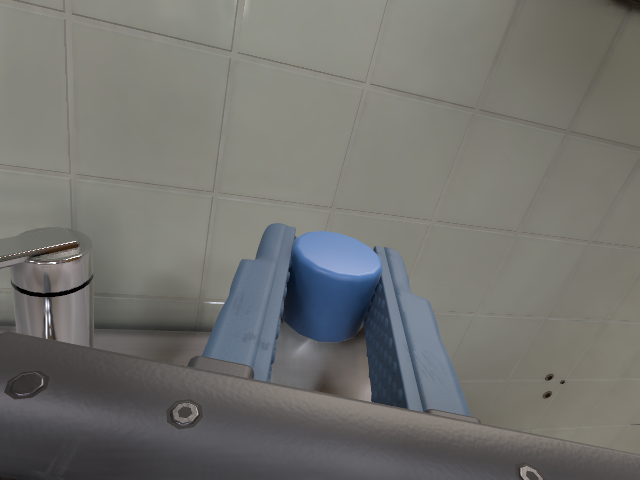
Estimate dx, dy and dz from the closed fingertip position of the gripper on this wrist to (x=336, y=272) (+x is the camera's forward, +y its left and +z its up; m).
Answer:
(-0.034, -0.001, -0.002)

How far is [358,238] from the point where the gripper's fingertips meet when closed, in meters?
0.249

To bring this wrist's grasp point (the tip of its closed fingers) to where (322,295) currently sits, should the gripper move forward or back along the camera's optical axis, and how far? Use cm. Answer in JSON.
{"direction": "back", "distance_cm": 3.1}

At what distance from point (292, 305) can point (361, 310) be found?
0.071ft

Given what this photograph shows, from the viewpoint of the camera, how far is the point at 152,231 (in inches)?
13.70

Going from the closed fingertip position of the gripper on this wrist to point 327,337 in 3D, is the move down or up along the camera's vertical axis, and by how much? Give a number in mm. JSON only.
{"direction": "down", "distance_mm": 23}

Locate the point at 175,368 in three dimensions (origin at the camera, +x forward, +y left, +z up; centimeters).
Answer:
(6.2, 2.2, -1.9)

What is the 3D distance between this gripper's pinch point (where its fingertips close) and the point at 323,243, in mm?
20

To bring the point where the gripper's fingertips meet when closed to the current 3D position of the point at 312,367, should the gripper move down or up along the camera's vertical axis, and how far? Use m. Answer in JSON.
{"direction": "down", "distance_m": 0.033}

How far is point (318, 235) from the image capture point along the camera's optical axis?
138mm

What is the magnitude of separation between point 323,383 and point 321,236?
0.048m

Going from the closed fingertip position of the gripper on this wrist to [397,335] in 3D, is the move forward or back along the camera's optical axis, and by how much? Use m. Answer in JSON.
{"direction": "back", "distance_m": 0.048}

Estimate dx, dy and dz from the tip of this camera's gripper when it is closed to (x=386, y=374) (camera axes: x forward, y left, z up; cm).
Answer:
(-5.0, -1.3, -2.6)

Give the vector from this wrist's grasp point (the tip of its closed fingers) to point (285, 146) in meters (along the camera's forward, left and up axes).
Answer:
(0.186, 0.032, 0.084)

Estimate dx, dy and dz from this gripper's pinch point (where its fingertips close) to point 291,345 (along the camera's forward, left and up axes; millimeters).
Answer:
(-22, 13, -26)

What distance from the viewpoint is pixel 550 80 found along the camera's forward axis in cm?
36.4

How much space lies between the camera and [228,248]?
0.372 meters

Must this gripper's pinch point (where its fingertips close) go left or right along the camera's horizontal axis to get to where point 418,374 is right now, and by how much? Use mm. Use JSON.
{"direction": "right", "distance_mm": 19}

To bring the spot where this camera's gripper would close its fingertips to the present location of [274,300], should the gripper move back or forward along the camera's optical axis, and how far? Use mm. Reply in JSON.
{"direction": "back", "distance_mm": 47}

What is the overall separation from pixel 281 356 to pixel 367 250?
4.4cm
